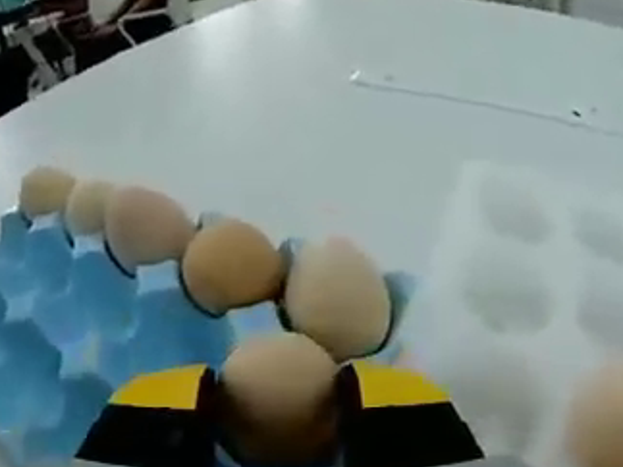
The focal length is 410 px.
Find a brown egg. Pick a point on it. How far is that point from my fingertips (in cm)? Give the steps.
Where the fingertips would meet: pixel (312, 343), depth ≈ 12.8 cm
Brown egg: pixel (338, 303), depth ≈ 14.4 cm
Ahead = object depth - fingertip depth = 14.4 - 12.8 = 1.6 cm
Right of the fingertips ≈ 1.1 cm
Down from the fingertips ≈ -0.9 cm
Distance = √(ahead² + right² + down²) = √(1.6² + 1.1² + (-0.9)²) = 2.1 cm
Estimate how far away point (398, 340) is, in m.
0.135
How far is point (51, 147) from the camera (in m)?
0.390
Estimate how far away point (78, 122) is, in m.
0.439
